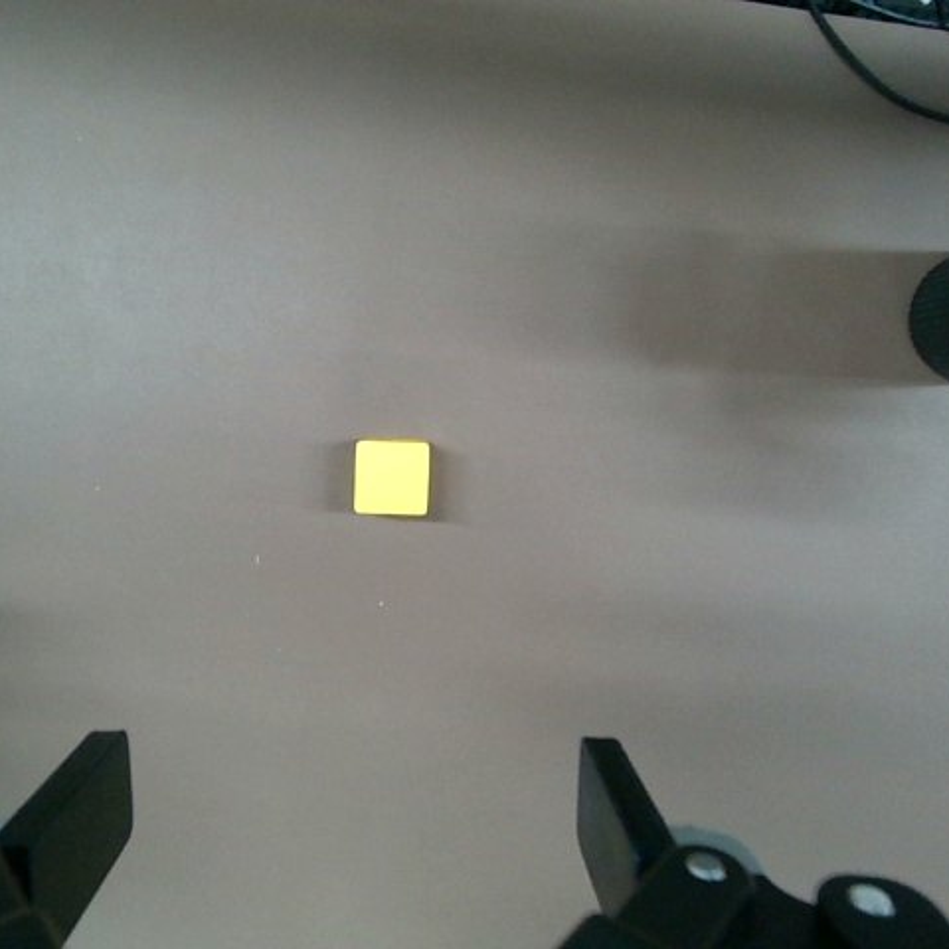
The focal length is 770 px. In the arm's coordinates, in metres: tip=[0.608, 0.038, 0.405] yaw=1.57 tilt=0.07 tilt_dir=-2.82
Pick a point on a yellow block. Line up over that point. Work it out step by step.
Yellow block: pixel (392, 469)
Where the gripper would land: (404, 529)
Offset right in the picture ≈ -0.007 m
Offset up in the picture ≈ 0.047 m
Picture right, in the arm's axes = (cos(yaw), sin(yaw)) = (cos(1.57), sin(1.57)) = (0.001, 1.000)
Picture up, in the arm's axes = (-sin(yaw), cos(yaw)) = (-1.000, 0.001)
Move = offset right × picture right + offset up × picture up = -0.007 × (0.001, 1.000) + 0.047 × (-1.000, 0.001) = (-0.047, -0.007) m
Goal = tip + move = (0.608, 0.038) + (-0.047, -0.007) = (0.561, 0.031) m
Length of the move = √((-0.047)² + (-0.007)²) = 0.048 m
Lined up already (within 0.02 m)? 0.048 ≥ 0.02, so no
